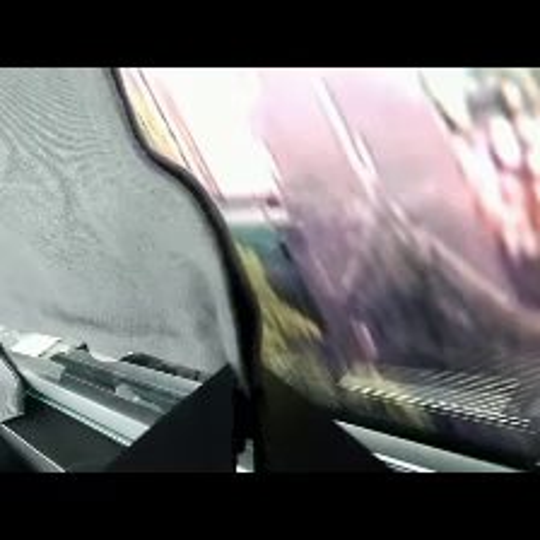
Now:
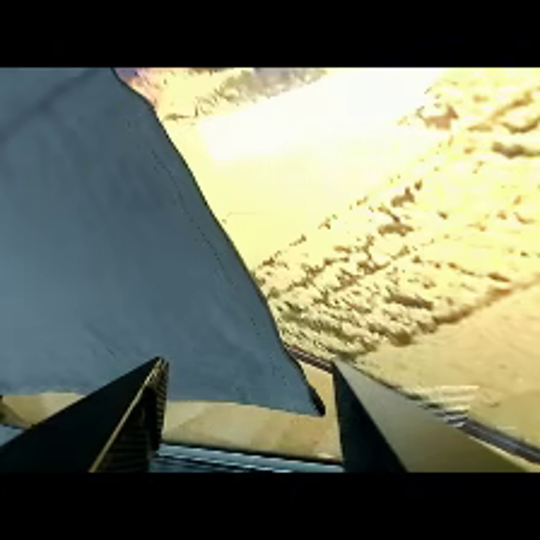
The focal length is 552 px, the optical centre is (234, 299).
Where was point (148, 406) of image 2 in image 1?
on the gripper
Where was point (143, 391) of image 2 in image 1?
on the gripper
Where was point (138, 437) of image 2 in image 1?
on the gripper
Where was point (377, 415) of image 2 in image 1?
on the gripper
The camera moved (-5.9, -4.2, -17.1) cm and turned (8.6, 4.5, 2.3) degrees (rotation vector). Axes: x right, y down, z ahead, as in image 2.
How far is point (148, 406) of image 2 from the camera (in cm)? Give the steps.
Same point in image 1: it moves with the camera, so can't triangulate
Depth: about 17.1 cm
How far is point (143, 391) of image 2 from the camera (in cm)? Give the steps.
Same point in image 1: it moves with the camera, so can't triangulate
Depth: about 16.3 cm
